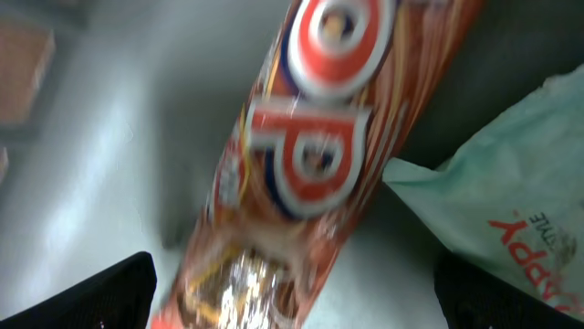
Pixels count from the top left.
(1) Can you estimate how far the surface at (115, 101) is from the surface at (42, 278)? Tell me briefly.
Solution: From the surface at (42, 278) to the surface at (115, 101) it is 74 mm.
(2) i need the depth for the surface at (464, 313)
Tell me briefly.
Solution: The surface at (464, 313) sits 83 mm from the camera.
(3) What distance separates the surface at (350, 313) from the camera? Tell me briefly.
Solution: Measured from the camera, the surface at (350, 313) is 103 mm away.
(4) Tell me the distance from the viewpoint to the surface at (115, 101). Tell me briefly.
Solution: The range from the camera to the surface at (115, 101) is 92 mm.
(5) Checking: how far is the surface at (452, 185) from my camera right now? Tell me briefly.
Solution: The distance between the lens and the surface at (452, 185) is 77 mm.
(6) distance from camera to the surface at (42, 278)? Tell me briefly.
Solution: In this image, the depth of the surface at (42, 278) is roughly 108 mm.
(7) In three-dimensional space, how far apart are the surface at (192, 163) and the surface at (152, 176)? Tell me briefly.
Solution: Measured in 3D, the distance from the surface at (192, 163) to the surface at (152, 176) is 15 mm.
